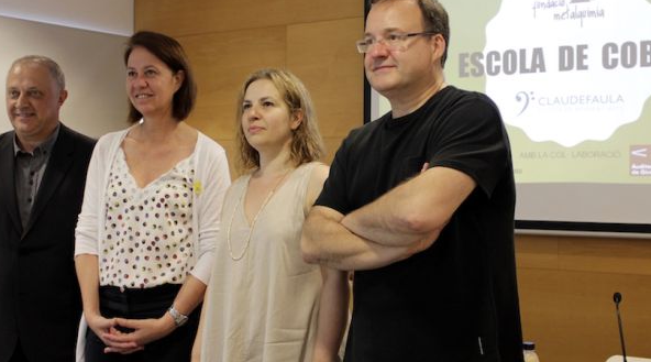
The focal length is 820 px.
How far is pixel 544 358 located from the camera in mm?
4010

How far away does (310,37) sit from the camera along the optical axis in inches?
184

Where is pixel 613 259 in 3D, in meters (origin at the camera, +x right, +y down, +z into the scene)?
(1.33, 0.36, 3.79)

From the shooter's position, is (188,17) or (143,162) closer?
(143,162)

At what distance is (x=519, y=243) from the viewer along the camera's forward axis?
13.4 feet

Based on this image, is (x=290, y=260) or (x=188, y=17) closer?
(x=290, y=260)

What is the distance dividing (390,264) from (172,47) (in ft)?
3.92

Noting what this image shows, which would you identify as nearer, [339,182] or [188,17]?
[339,182]

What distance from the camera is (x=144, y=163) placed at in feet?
8.14

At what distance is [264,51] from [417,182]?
339 cm

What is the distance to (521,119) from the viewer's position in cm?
404

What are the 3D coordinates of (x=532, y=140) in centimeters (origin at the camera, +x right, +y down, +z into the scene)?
(101, -20, 403)

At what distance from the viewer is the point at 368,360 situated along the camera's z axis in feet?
5.53

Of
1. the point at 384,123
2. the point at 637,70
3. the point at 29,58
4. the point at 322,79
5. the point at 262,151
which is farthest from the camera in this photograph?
the point at 322,79

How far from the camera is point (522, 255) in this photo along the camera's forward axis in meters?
4.05

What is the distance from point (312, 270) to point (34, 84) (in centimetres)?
130

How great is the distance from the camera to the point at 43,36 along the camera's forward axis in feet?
15.2

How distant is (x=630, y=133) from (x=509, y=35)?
76 centimetres

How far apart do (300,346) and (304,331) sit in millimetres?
36

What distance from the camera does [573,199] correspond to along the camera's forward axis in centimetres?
391

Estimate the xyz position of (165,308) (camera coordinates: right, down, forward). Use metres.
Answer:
(-0.46, 0.37, 2.36)

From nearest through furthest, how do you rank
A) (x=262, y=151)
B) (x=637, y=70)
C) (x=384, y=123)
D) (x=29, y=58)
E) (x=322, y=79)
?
1. (x=384, y=123)
2. (x=262, y=151)
3. (x=29, y=58)
4. (x=637, y=70)
5. (x=322, y=79)

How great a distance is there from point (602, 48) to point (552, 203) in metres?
0.76
